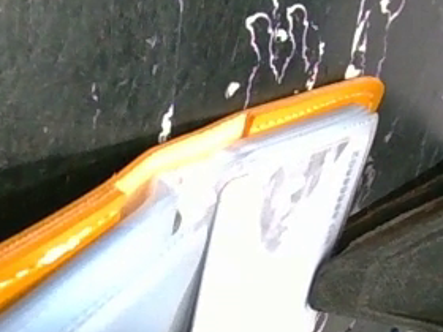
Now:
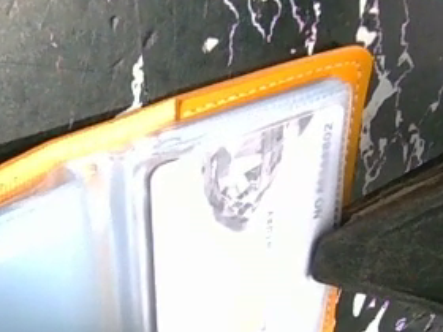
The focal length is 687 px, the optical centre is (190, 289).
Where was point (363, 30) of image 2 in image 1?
[351, 68]
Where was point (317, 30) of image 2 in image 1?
[317, 70]
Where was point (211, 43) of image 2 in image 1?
[233, 88]
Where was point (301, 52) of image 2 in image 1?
[302, 93]
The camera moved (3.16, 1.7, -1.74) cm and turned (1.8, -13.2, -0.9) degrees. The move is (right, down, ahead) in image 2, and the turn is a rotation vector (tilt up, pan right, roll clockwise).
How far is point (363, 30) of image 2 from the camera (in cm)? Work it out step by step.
Match in image 1: (351, 68)
Lens distortion: small
With the camera's turn undone = (351, 68) rotated by (-1.8, 13.2, 0.9) degrees = (532, 78)
Shift in x = 532 - 363 = 169 px
Pixels from centre = 532 - 190 = 342 px
Depth = (focal length · move right - pixels from centre · move ahead) / shift = (687 · 3.16 - 342 · (-1.74)) / 169 = (2170.92 - (-595.08)) / 169 = 2766 / 169 = 16.4 cm
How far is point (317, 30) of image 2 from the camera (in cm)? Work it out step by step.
Match in image 1: (317, 70)
Lens distortion: small
With the camera's turn undone = (317, 70) rotated by (-1.8, 13.2, 0.9) degrees = (493, 82)
Shift in x = 493 - 317 = 176 px
Pixels from centre = 493 - 190 = 303 px
Depth = (focal length · move right - pixels from centre · move ahead) / shift = (687 · 3.16 - 303 · (-1.74)) / 176 = (2170.92 - (-527.22)) / 176 = 2698.14 / 176 = 15.3 cm
